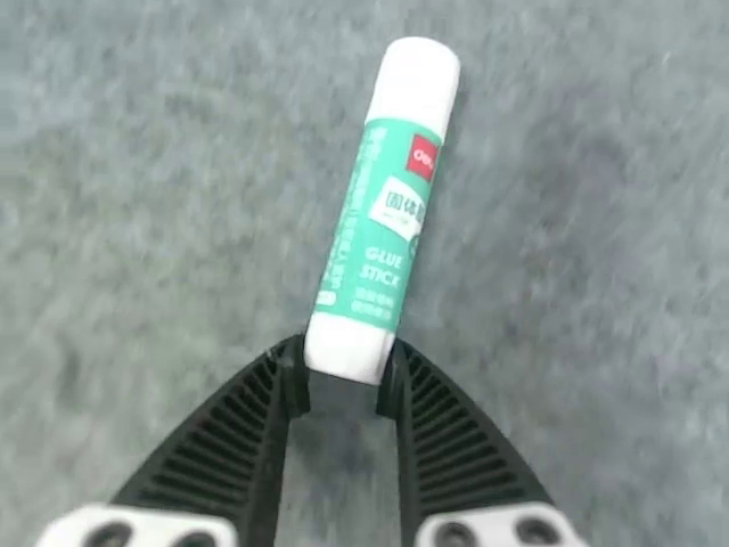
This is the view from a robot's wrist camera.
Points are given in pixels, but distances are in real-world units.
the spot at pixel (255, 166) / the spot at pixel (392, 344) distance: 6.0 cm
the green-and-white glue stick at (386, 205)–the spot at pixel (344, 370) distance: 4.3 cm
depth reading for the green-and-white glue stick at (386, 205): 13.2 cm
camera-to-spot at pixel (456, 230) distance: 15.0 cm
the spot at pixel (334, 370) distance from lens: 12.1 cm
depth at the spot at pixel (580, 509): 14.7 cm
